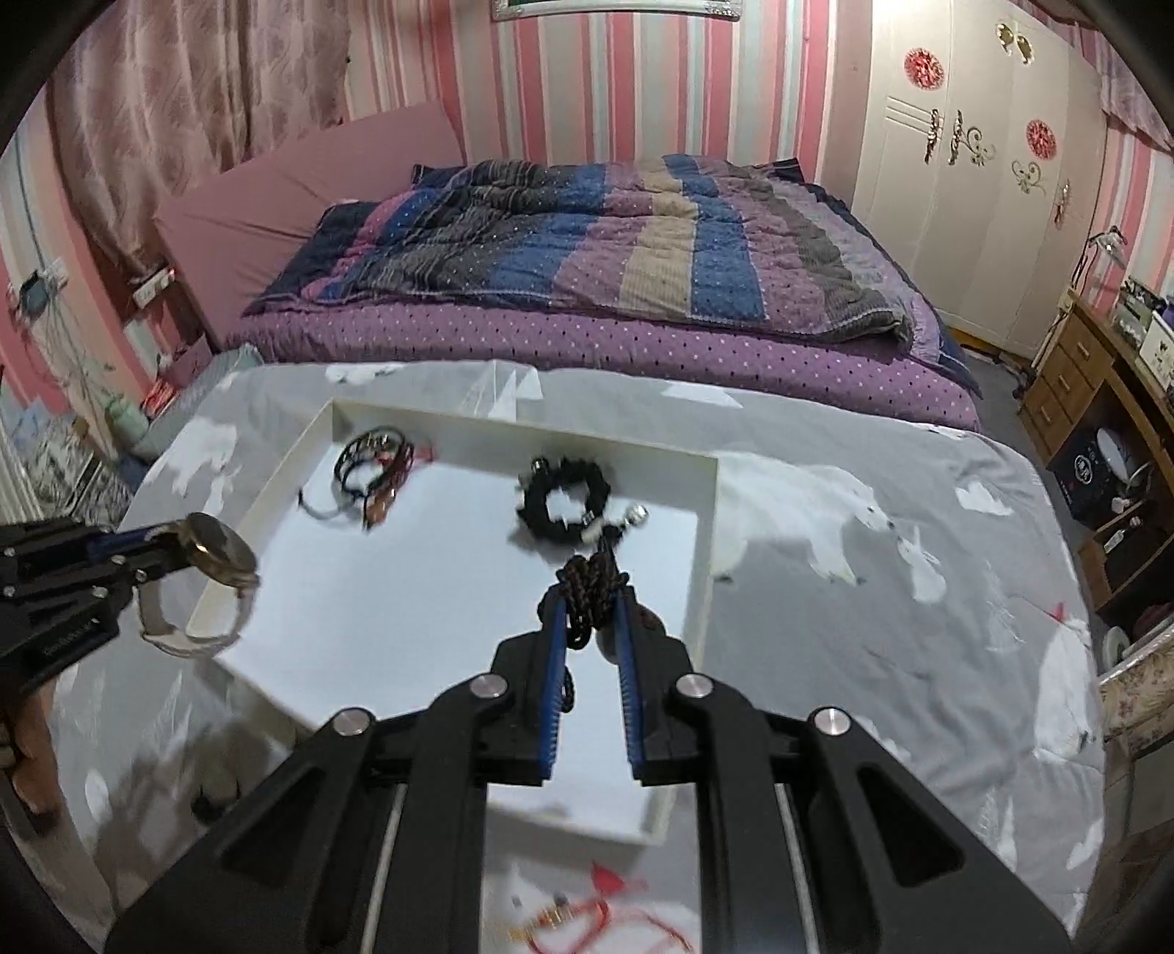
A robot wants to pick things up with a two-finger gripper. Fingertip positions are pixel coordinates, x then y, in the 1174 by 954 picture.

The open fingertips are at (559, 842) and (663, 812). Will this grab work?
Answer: No

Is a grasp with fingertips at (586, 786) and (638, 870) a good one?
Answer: Yes

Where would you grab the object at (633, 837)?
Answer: [[594, 796], [605, 856]]

